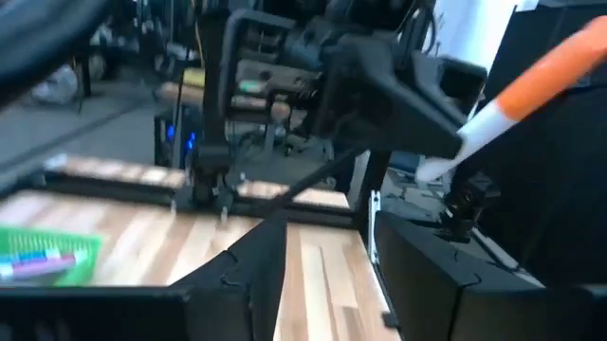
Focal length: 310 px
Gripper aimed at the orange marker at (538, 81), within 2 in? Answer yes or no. No
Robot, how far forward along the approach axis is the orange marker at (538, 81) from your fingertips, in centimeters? 1.8 cm
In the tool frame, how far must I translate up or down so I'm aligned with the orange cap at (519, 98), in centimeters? Up 4.3 cm
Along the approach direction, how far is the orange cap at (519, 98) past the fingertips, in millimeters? 19 mm
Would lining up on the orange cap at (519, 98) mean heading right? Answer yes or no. Yes
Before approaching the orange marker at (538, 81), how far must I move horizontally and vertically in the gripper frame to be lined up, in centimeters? Right 7.4 cm and up 4.9 cm
